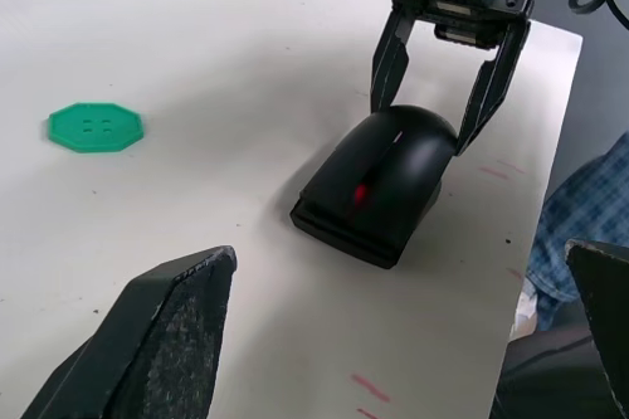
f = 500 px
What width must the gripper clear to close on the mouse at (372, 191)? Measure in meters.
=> 0.057 m
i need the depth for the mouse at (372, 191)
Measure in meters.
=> 0.239 m
